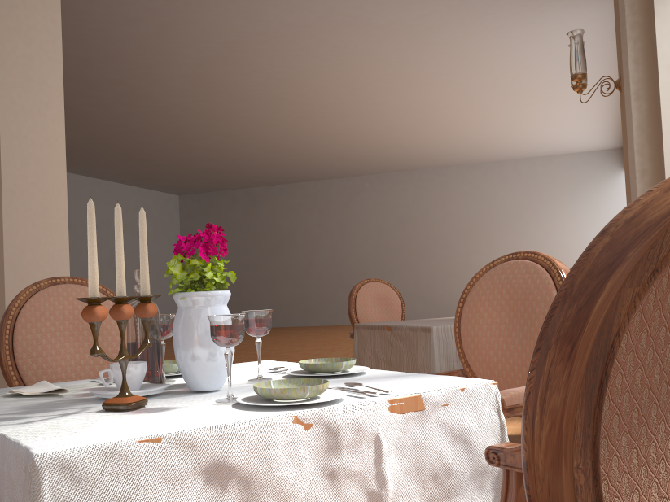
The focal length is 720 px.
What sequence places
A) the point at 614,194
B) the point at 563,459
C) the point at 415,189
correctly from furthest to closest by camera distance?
1. the point at 415,189
2. the point at 614,194
3. the point at 563,459

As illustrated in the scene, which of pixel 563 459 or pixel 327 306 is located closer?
pixel 563 459

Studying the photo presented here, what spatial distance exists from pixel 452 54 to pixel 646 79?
6301 millimetres

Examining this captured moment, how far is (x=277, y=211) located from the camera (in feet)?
66.6

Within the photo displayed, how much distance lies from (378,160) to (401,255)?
289 cm

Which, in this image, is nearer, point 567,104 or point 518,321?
point 518,321

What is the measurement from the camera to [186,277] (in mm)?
1242

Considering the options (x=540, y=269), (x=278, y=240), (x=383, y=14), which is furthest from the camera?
(x=278, y=240)

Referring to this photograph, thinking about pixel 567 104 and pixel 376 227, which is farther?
pixel 376 227

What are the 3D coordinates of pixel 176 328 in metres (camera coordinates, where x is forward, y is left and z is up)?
(1.25, 0.28, -0.13)

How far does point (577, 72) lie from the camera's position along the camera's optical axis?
4.07 metres

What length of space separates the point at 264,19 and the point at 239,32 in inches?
19.4

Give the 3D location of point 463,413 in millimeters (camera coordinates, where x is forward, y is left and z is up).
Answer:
(1193, -213, -270)

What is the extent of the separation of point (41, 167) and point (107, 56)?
4.36m

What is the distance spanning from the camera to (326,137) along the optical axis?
1460 centimetres

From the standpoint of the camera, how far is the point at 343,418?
1.04 metres

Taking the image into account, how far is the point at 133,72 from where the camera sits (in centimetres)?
986

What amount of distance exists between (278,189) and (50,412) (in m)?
19.3

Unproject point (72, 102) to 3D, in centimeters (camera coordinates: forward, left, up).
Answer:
(1114, 405, 230)

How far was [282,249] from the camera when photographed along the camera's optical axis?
20197mm

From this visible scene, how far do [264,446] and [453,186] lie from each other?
18069 mm

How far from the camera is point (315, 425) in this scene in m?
1.02

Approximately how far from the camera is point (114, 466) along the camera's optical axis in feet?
2.76
